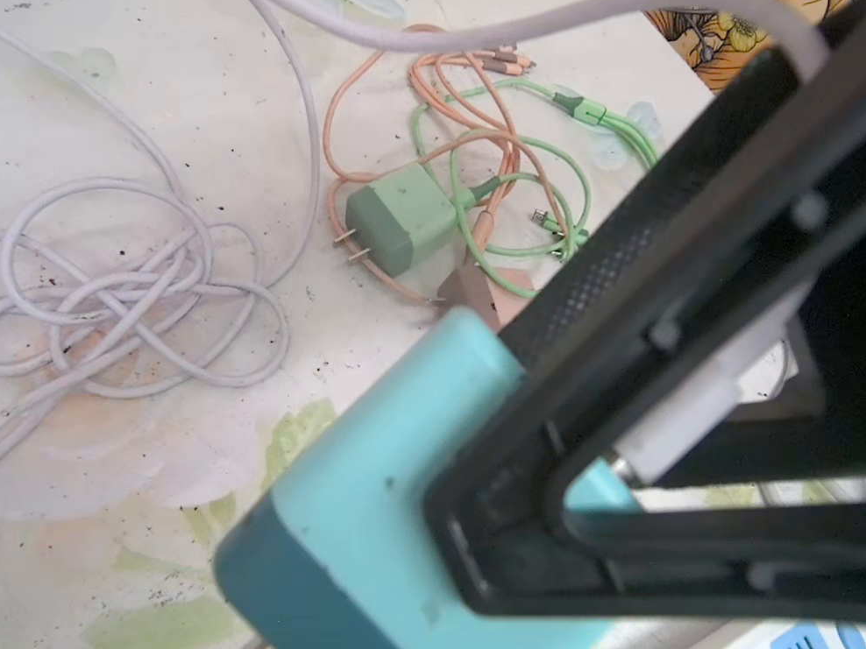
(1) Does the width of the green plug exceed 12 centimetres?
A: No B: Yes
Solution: A
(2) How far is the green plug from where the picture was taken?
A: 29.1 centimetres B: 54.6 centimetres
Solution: A
